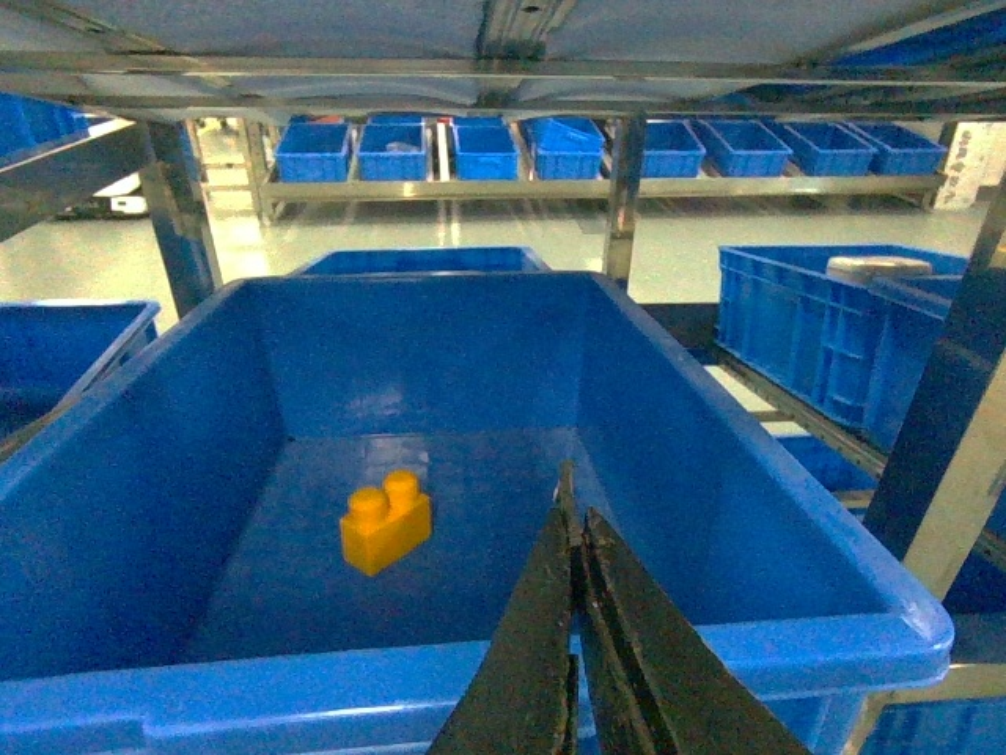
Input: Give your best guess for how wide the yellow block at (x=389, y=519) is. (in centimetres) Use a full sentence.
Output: A gripper closing on the yellow block at (x=389, y=519) needs an opening of about 7.2 centimetres.
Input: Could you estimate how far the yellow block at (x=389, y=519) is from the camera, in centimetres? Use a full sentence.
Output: The range from the camera to the yellow block at (x=389, y=519) is 46.8 centimetres.
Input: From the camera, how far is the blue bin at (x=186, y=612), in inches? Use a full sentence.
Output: The distance from the camera to the blue bin at (x=186, y=612) is 16.2 inches.
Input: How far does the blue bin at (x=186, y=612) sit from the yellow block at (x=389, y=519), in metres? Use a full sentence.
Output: Measured in 3D, the distance from the yellow block at (x=389, y=519) to the blue bin at (x=186, y=612) is 0.143 metres.
